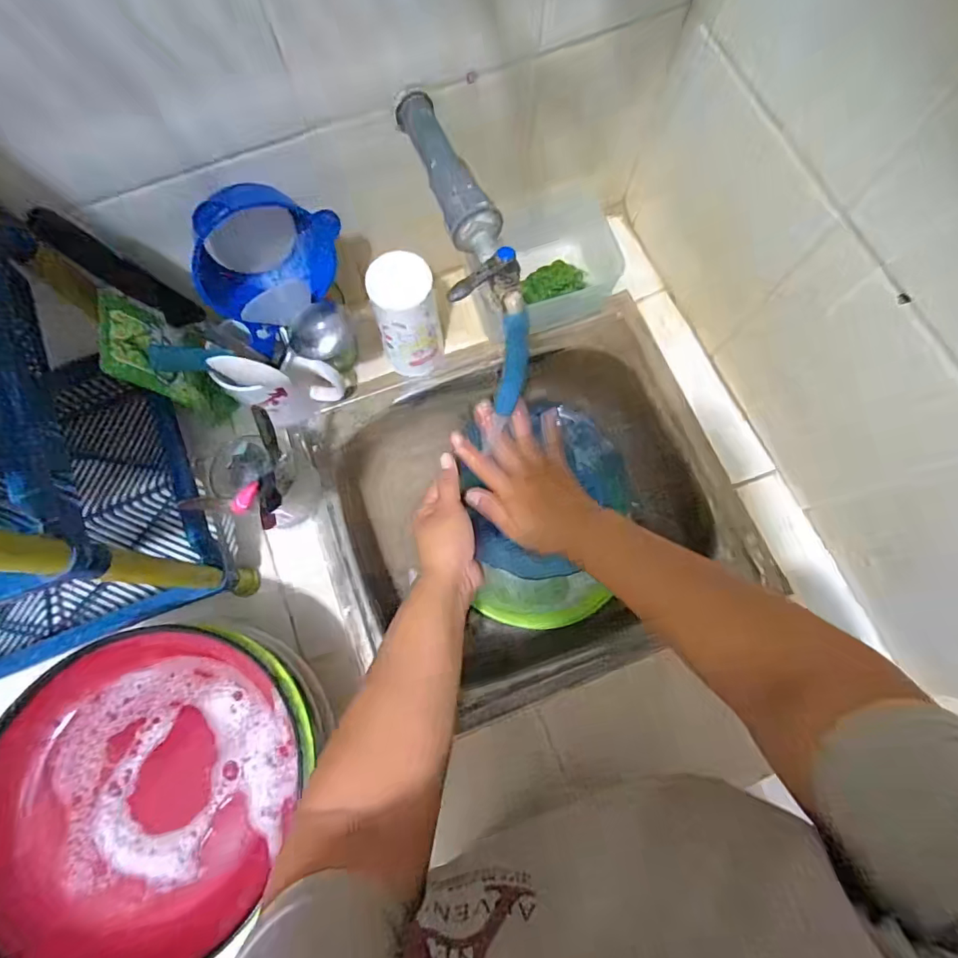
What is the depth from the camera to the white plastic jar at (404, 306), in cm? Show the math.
Edges: (392, 251), (418, 377)
Physical size across the view ≈ 13.5 cm
Size in the image = sqrt((418 - 392)^2 + (377 - 251)^2) = 129 px
Focal length ≈ 500 px
Distance from the camera = focal length * physical size / size in the image = 500 * 13.5 / 129 = 52.3 cm
